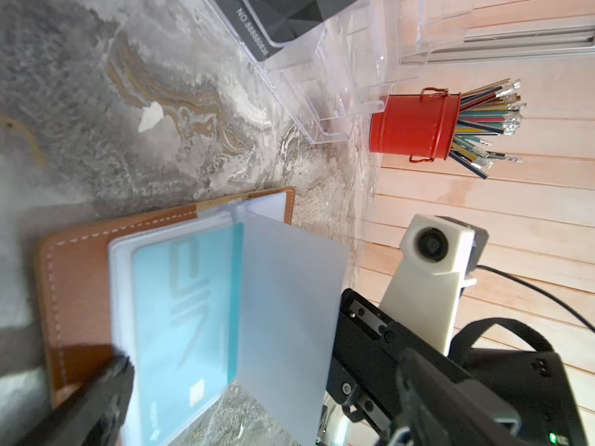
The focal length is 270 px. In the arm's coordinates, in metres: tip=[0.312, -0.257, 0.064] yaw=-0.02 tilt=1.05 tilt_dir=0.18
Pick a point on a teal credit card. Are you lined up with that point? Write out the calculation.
Teal credit card: pixel (177, 318)
Spot straight below the gripper: (175, 327)
Gap right in the picture ≈ 0.002 m
Gap up in the picture ≈ 0.003 m
Picture right, in the arm's axes = (cos(yaw), sin(yaw)) = (cos(-0.02), sin(-0.02)) = (1.000, -0.020)
Picture up, in the arm's axes = (-sin(yaw), cos(yaw)) = (0.020, 1.000)
Move = gap right * picture right + gap up * picture up = 0.002 * (1.000, -0.020) + 0.003 * (0.020, 1.000) = (0.002, 0.003) m
Target = tip + move = (0.312, -0.257) + (0.002, 0.003) = (0.314, -0.254) m
Distance to move = sqrt(0.002^2 + 0.003^2) = 0.004 m
Lined up (within 0.02 m)? 0.004 < 0.02, so yes
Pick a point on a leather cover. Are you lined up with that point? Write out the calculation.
Leather cover: pixel (77, 280)
Spot straight below the gripper: (175, 327)
Gap right in the picture ≈ -0.031 m
Gap up in the picture ≈ 0.035 m
Picture right, in the arm's axes = (cos(yaw), sin(yaw)) = (cos(-0.02), sin(-0.02)) = (1.000, -0.020)
Picture up, in the arm's axes = (-sin(yaw), cos(yaw)) = (0.020, 1.000)
Move = gap right * picture right + gap up * picture up = -0.031 * (1.000, -0.020) + 0.035 * (0.020, 1.000) = (-0.030, 0.036) m
Target = tip + move = (0.312, -0.257) + (-0.030, 0.036) = (0.282, -0.221) m
Distance to move = sqrt((-0.030)^2 + 0.036^2) = 0.047 m
Lined up (within 0.02 m)? 0.047 >= 0.02, so no
